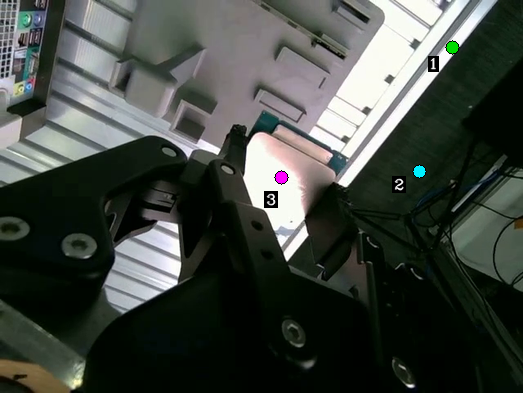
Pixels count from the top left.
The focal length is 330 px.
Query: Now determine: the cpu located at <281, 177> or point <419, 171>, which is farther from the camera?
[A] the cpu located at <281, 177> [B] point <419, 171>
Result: B
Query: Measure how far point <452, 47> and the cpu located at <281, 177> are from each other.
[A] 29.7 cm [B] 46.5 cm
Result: A
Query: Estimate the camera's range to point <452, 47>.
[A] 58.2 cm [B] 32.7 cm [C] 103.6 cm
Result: B
